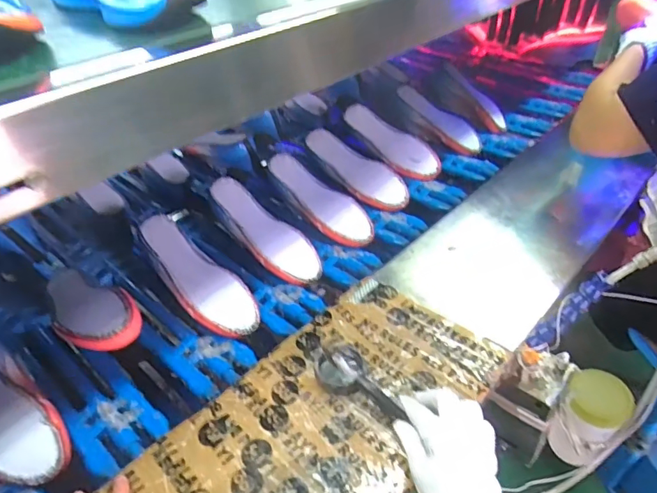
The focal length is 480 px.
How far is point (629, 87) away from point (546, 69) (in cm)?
99.1

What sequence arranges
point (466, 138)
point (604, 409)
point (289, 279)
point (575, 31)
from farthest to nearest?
1. point (575, 31)
2. point (466, 138)
3. point (289, 279)
4. point (604, 409)

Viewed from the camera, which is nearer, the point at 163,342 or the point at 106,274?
the point at 163,342

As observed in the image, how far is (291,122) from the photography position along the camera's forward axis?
1240 millimetres

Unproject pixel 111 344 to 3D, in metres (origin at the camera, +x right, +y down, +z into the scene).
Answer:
(-0.257, 0.116, 0.571)

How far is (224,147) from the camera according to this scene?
3.292 feet

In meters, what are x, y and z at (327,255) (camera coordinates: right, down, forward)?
(-0.002, 0.015, 0.841)

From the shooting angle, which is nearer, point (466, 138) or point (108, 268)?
point (108, 268)

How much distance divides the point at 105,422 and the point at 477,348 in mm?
483

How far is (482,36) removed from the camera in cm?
166.3

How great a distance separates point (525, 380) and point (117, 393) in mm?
549

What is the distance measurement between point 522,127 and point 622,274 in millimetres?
788

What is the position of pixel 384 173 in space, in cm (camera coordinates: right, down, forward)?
(11.1, -14.4, 93.7)

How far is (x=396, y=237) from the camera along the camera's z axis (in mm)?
879

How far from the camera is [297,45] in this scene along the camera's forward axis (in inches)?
45.00

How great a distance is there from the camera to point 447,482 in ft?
1.502

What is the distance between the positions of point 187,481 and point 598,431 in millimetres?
500

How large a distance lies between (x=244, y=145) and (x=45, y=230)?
40.2 centimetres

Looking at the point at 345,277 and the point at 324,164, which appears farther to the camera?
the point at 324,164

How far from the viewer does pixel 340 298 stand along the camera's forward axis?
2.324 ft

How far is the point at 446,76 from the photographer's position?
1236mm

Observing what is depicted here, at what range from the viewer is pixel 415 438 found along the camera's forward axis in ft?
1.644

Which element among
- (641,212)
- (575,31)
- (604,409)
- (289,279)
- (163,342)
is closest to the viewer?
(604,409)
